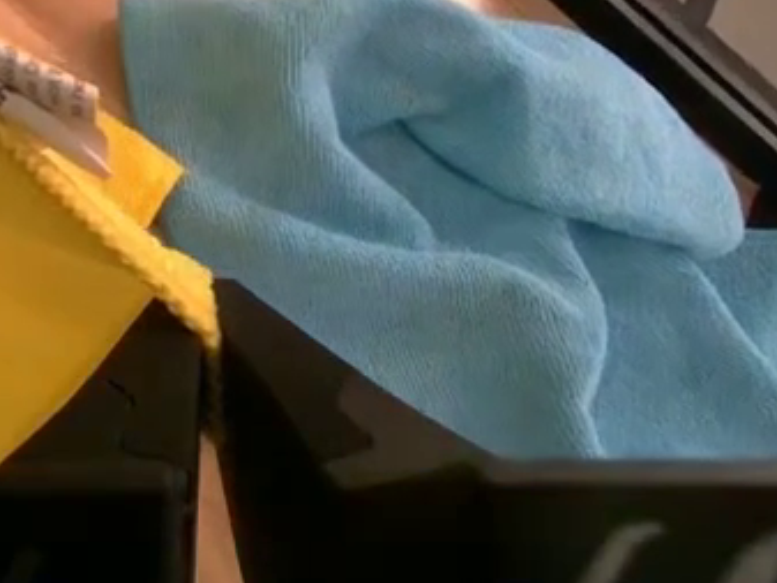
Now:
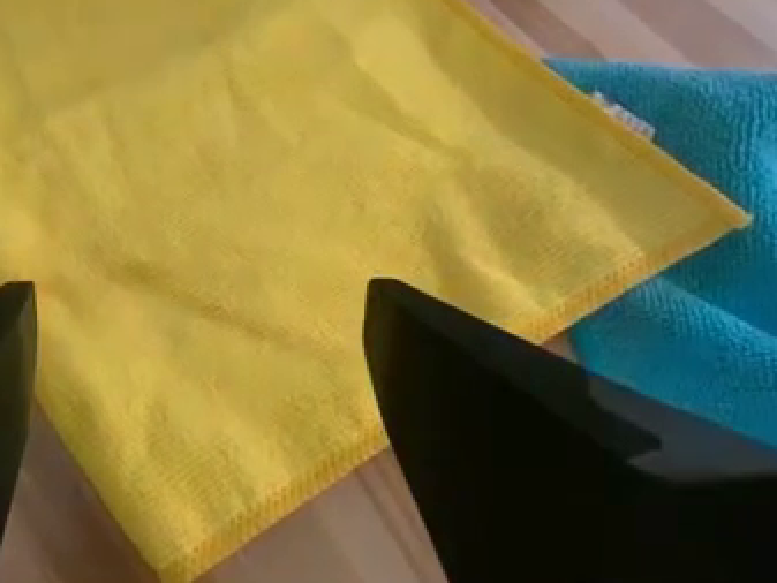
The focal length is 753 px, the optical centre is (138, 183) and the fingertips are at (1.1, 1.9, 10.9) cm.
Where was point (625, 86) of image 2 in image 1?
[197, 15]
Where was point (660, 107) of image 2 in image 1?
[228, 36]
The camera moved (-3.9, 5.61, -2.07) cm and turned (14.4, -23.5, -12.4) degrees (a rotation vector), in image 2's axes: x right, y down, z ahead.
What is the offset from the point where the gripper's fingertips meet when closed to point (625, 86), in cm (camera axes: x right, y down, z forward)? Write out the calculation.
Match in image 1: (197, 15)
Lens distortion: small
Corrected for the turn = (197, 15) rotated by (-14.4, 23.5, 12.4) degrees = (551, 254)
Parallax in y = 254 − 86 = 168 px
Pixels from centre = 254 − 183 = 71 px
Depth = (focal length × move down − pixels from centre × move ahead) / parallax = (753 × 5.61 − 71 × (-2.07)) / 168 = (4224.33 − (-146.97)) / 168 = 4371.3 / 168 = 26.0 cm
Right of the camera ≈ 17.1 cm
Down from the camera ≈ -3.4 cm
Offset = (right, down, depth) − fingertips = (17.1, -3.4, 26.0) − (1.1, 1.9, 10.9) = (16.0, -5.3, 15.1) cm
Between the fingers? no
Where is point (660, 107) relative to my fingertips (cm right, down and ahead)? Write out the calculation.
Match in image 1: (228, 36)
Lens distortion: small
Corrected for the turn = (228, 36) rotated by (-14.4, 23.5, 12.4) degrees = (587, 284)
Parallax in y = 284 − 107 = 177 px
Pixels from centre = 284 − 183 = 101 px
Depth = (focal length × move down − pixels from centre × move ahead) / parallax = (753 × 5.61 − 101 × (-2.07)) / 177 = (4224.33 − (-209.07)) / 177 = 4433.4 / 177 = 25.0 cm
Right of the camera ≈ 17.6 cm
Down from the camera ≈ -2.6 cm
Offset = (right, down, depth) − fingertips = (17.6, -2.6, 25.0) − (1.1, 1.9, 10.9) = (16.5, -4.5, 14.1) cm
Between the fingers? no
